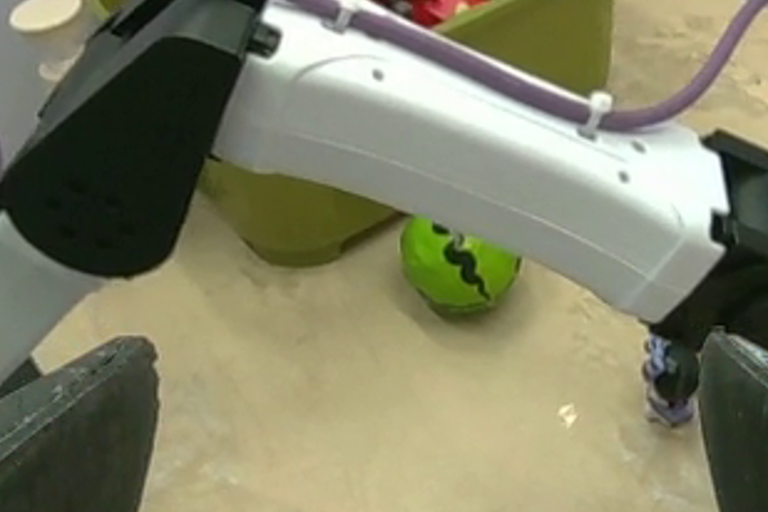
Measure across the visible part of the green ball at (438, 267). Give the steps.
Actual size ≈ 7.4 cm
Opposite edges: (401, 253), (505, 292)
Size in the image = √((505 − 401)² + (292 − 253)²) = 111 px
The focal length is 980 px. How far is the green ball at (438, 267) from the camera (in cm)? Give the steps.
Depth = focal length × actual size / size in the image = 980 × 7.4 / 111 = 65.3 cm
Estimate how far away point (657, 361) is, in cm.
57.5
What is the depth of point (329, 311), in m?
0.700
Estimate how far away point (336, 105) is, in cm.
31.8
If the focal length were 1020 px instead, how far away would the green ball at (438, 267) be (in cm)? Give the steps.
Depth = focal length × actual size / size in the image = 1020 × 7.4 / 111 = 68.0 cm
